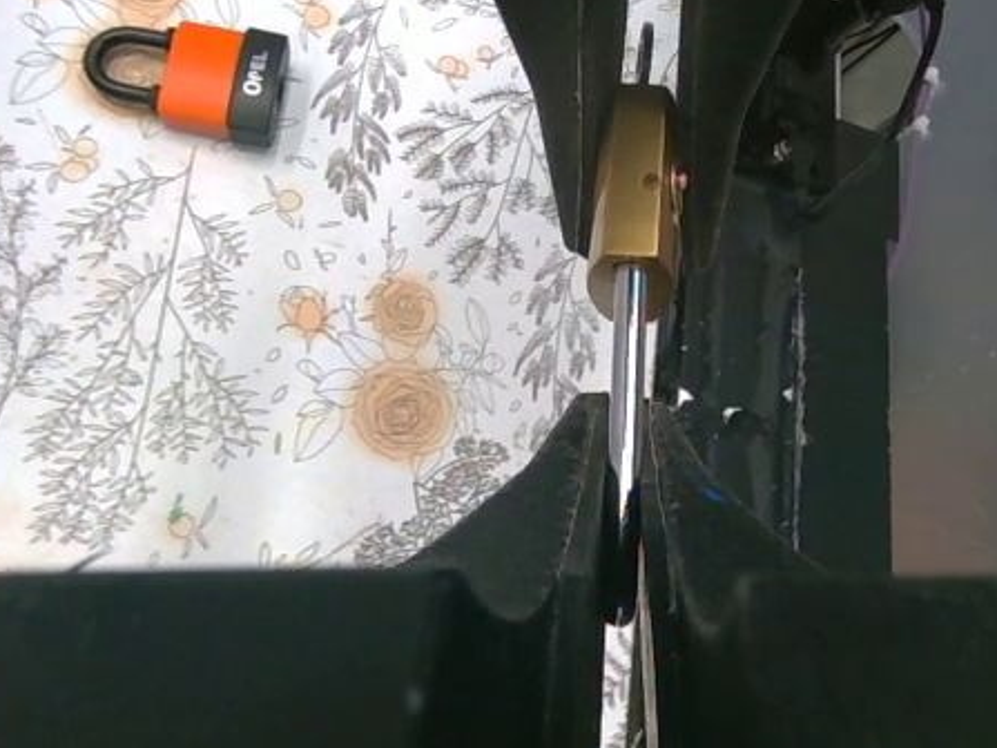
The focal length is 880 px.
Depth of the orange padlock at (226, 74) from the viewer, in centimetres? 33.9 cm
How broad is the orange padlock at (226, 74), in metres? 0.042 m
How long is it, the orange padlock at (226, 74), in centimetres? 7.5 cm
